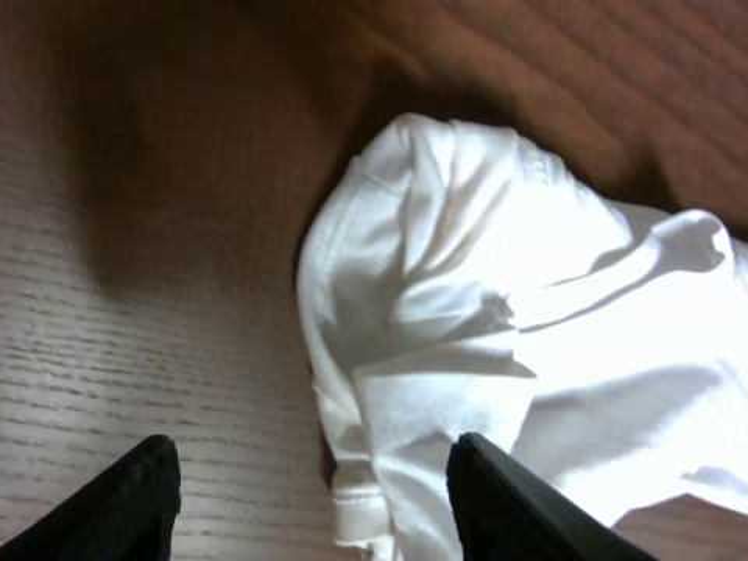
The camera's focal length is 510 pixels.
What depth does the camera see the gathered white cloth seen at (x=535, y=314) at? Roughly is fine. Say it as you would aloud.
Six inches
If the gripper were to line up with the gathered white cloth seen at (x=535, y=314), would it shift left or right?
Right
